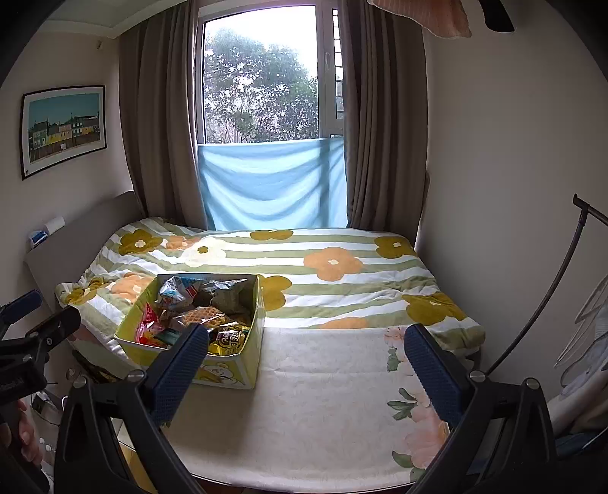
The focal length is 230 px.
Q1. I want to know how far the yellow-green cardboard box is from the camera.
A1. Around 0.37 m.

